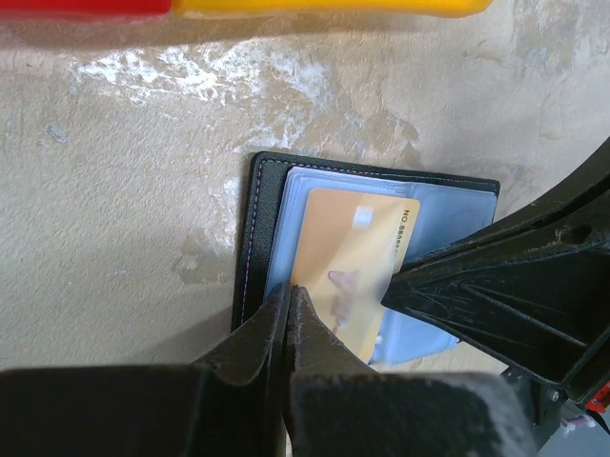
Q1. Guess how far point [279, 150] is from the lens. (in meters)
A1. 0.143

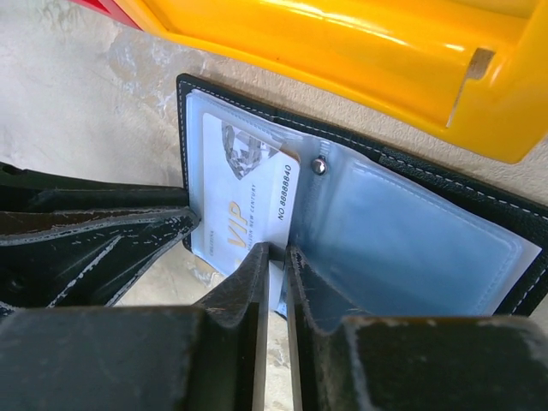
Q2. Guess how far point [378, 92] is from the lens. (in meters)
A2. 0.074

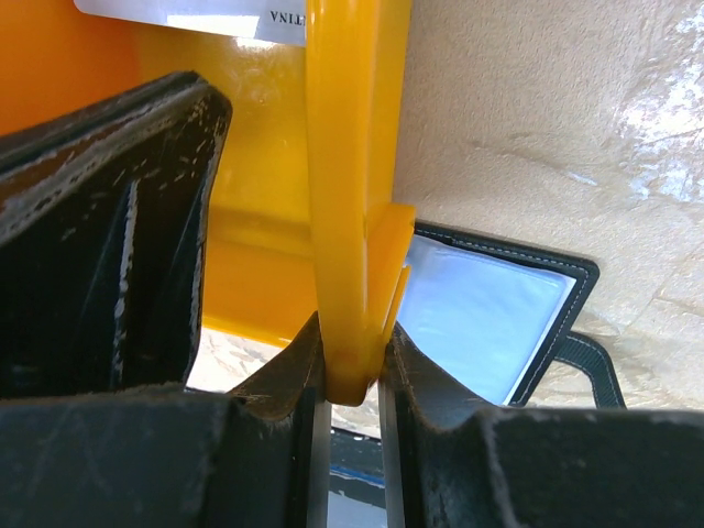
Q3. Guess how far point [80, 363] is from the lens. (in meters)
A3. 0.095

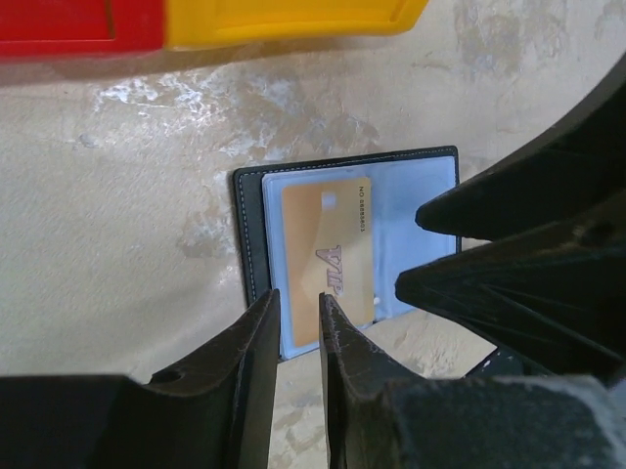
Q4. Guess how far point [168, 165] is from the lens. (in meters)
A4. 0.163

